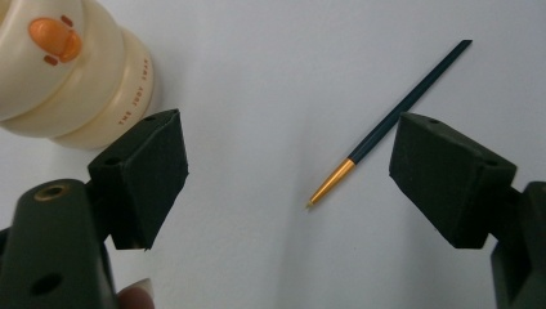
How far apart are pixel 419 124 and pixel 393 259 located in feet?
0.33

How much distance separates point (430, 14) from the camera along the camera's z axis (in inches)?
7.44

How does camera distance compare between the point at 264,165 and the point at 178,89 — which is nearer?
the point at 264,165

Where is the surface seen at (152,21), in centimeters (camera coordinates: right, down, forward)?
(-10.5, -11.7, 24.2)

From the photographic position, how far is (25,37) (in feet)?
0.44

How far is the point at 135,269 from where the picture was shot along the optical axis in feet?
0.64

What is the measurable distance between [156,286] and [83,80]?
140 millimetres

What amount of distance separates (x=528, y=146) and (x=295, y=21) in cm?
16.9

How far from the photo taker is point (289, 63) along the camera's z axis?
0.20m

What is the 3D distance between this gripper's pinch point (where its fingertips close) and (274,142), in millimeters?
86

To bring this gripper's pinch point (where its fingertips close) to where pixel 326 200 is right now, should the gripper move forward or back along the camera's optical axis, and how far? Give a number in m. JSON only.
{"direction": "forward", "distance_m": 0.070}

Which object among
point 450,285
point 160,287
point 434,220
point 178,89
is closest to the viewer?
point 434,220

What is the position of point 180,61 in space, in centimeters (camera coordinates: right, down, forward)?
(-7.5, -7.6, 22.7)

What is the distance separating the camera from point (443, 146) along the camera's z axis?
8.1 centimetres

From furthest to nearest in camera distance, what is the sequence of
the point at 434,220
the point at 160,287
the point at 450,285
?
the point at 160,287
the point at 450,285
the point at 434,220

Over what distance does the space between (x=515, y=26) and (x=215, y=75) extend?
0.20 meters

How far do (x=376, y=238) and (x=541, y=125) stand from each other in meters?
0.12

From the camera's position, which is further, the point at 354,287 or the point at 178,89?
the point at 178,89

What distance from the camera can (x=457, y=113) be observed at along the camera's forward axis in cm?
17.1

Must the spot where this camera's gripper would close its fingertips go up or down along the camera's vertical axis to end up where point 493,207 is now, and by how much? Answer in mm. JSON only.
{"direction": "down", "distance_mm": 19}

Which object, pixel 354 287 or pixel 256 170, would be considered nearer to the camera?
pixel 354 287

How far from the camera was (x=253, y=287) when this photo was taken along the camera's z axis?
175 millimetres

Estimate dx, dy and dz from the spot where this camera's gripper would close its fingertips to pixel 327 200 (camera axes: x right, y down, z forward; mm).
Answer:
(30, 33, 70)

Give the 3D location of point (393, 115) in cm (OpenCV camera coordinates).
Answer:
(7.7, -2.5, 17.8)

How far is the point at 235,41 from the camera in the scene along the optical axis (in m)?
0.22

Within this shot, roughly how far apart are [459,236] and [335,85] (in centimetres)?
13.6

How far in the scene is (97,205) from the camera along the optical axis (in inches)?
2.78
